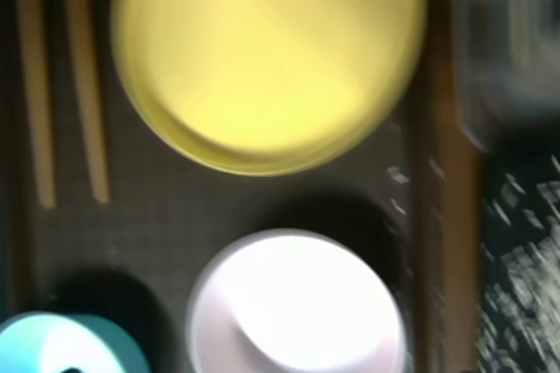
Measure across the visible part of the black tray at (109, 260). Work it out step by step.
Actual span ≈ 30.5 cm
Opposite edges: (7, 238), (437, 238)
Span in pixels = 437 − 7 = 430 px
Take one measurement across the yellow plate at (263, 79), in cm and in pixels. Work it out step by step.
Actual span ≈ 17.5 cm
Opposite edges: (125, 87), (404, 87)
Span in pixels = 404 − 125 = 279 px
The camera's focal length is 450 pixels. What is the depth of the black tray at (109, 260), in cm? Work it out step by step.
Distance from the camera = focal length × actual span / span in pixels = 450 × 30.5 / 430 = 31.9 cm
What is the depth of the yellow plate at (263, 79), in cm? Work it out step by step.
Distance from the camera = focal length × actual span / span in pixels = 450 × 17.5 / 279 = 28.2 cm
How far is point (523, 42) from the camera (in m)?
0.25
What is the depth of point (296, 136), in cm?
28.2
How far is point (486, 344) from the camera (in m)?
0.27
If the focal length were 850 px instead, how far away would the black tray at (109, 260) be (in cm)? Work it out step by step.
Distance from the camera = focal length × actual span / span in pixels = 850 × 30.5 / 430 = 60.3 cm
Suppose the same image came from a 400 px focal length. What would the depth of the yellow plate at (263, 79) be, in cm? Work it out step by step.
Distance from the camera = focal length × actual span / span in pixels = 400 × 17.5 / 279 = 25.1 cm
